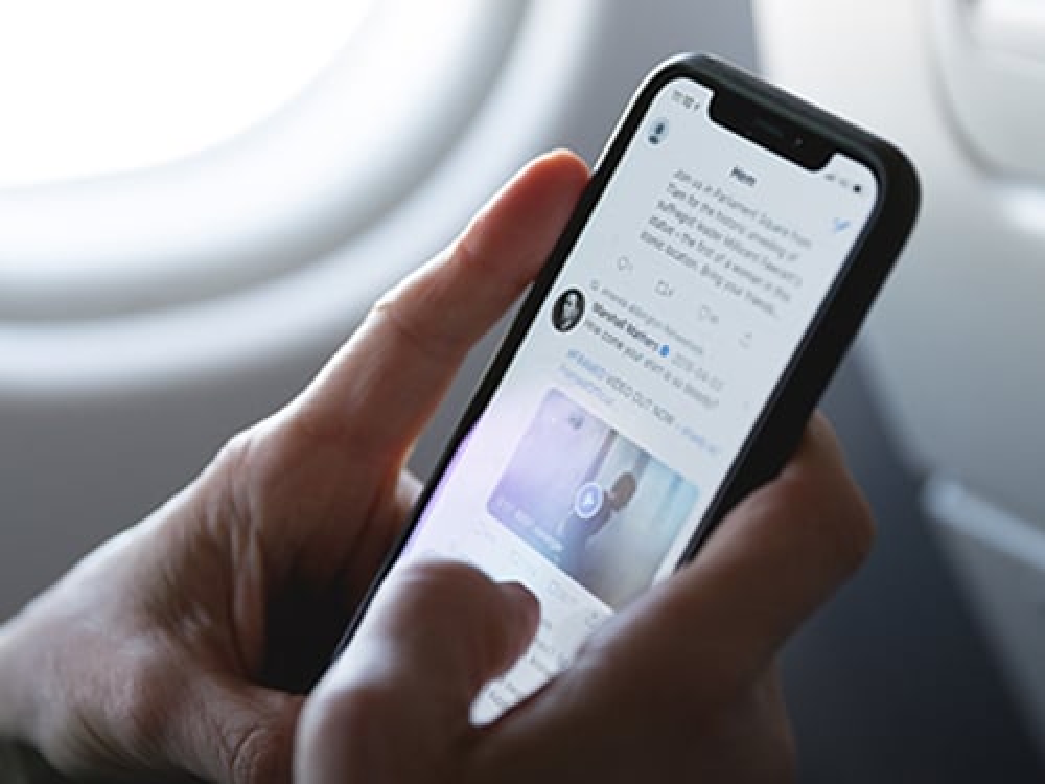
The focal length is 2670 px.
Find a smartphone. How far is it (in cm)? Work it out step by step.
Position in the image: (663, 350)
Endpoints: (475, 720), (820, 111)
Size in the image = √((820 − 475)² + (720 − 111)²) = 700 px
Real size ≈ 12.4 cm
Distance from the camera = focal length × real size / size in the image = 2670 × 12.4 / 700 = 47.3 cm
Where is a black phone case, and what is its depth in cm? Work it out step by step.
Position in the image: (824, 323)
Endpoints: (339, 649), (862, 130)
Size in the image = √((862 − 339)² + (649 − 130)²) = 737 px
Real size ≈ 12.5 cm
Distance from the camera = focal length × real size / size in the image = 2670 × 12.5 / 737 = 45.3 cm
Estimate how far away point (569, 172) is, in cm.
49.0
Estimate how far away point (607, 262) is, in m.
0.487
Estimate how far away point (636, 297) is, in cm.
48.1
